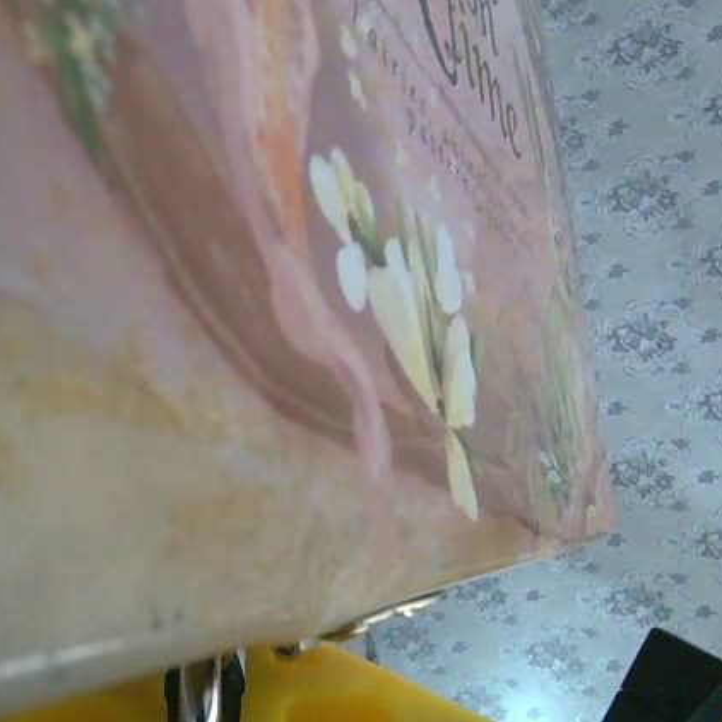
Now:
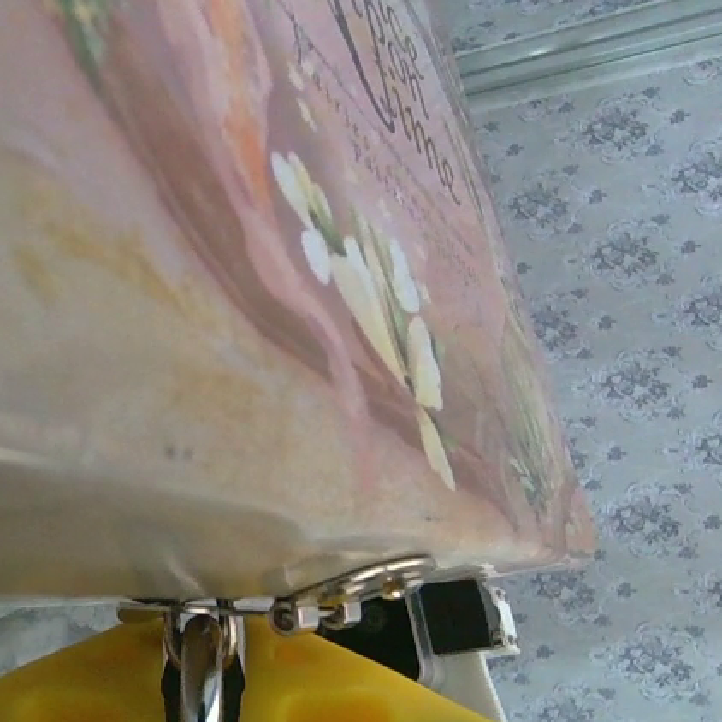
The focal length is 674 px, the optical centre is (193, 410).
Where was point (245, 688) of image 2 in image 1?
on the gripper
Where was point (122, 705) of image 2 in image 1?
on the gripper
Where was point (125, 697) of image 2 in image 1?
on the gripper
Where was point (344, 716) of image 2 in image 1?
on the gripper
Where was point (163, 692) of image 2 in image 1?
on the gripper
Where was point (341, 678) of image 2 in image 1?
on the gripper
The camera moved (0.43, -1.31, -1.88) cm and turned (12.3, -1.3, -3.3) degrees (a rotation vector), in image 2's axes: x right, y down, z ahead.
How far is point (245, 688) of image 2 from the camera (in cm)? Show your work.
Match in image 1: it moves with the camera, so can't triangulate
Estimated depth ≈ 7.1 cm
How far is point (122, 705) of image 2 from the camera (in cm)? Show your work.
Match in image 1: it moves with the camera, so can't triangulate
Estimated depth ≈ 6.9 cm
